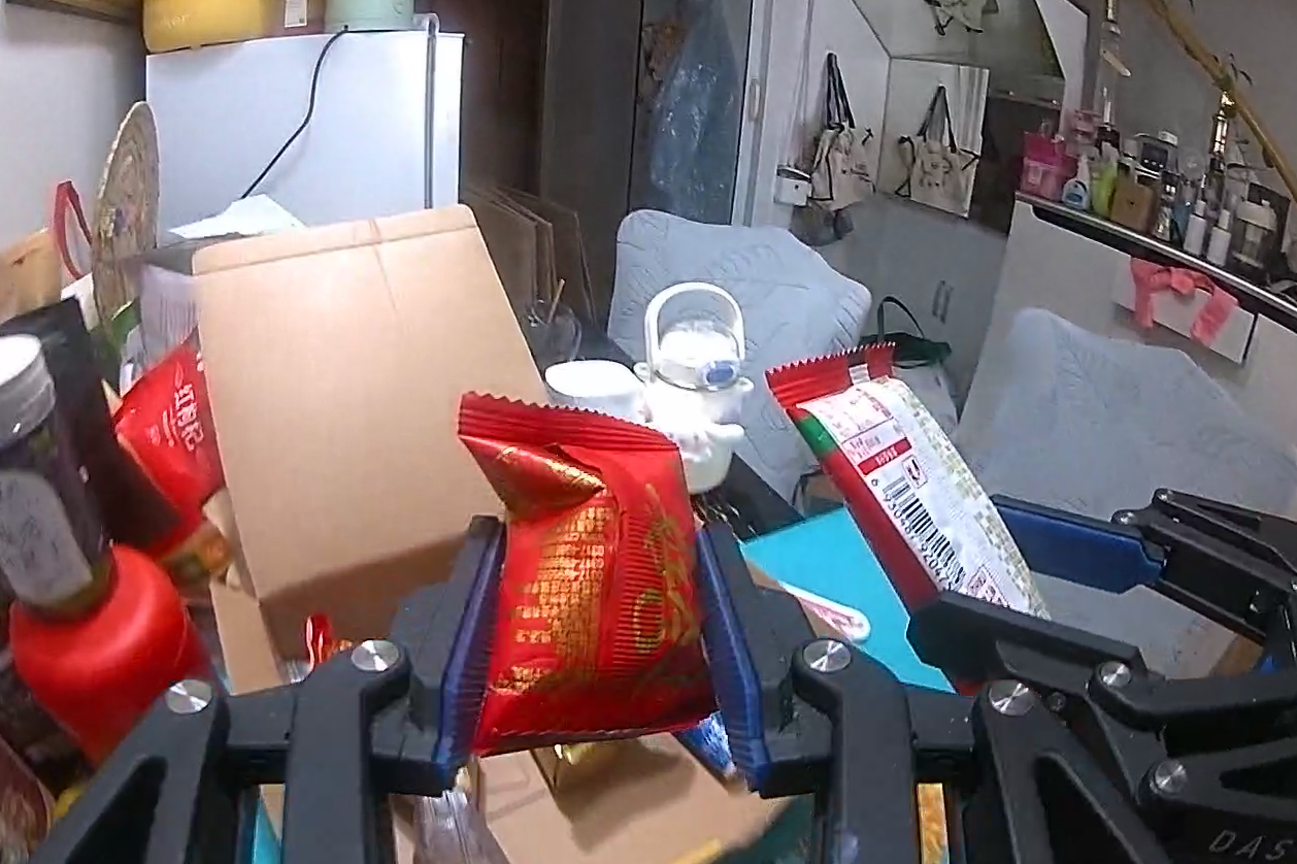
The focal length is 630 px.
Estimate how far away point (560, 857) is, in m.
0.265
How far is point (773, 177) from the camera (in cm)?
194.5
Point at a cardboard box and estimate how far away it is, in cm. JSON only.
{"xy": [346, 340], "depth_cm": 40.2}
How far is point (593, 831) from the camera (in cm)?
28.2
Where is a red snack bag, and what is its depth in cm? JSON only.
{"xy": [598, 653], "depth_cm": 8.9}
